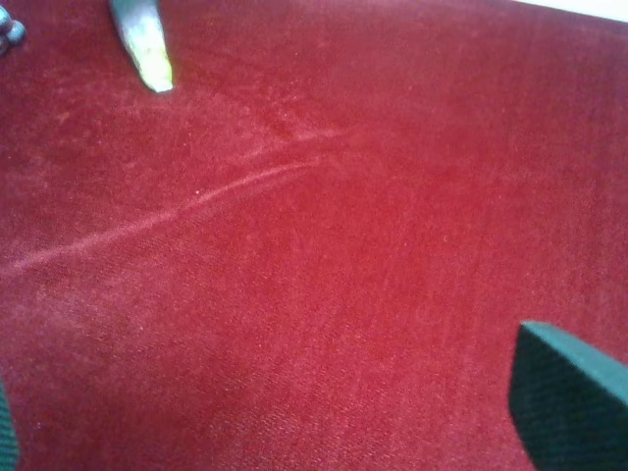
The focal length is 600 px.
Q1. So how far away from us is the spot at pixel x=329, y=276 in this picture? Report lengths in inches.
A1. That's 16.9 inches.

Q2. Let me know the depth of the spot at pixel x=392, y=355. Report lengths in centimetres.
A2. Roughly 39.7 centimetres.

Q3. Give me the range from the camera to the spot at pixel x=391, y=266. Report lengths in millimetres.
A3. Roughly 437 millimetres.

